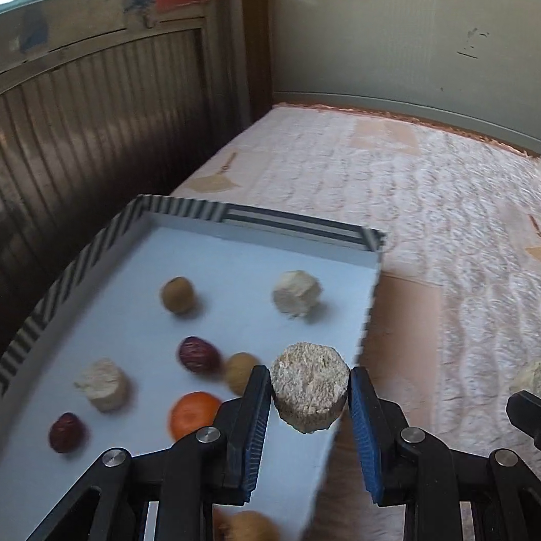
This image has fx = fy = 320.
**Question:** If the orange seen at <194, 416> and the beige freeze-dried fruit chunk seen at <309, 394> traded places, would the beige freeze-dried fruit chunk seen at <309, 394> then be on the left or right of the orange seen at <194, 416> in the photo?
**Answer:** left

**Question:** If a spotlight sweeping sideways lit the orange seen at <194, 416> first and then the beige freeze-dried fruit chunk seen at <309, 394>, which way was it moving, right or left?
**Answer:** right

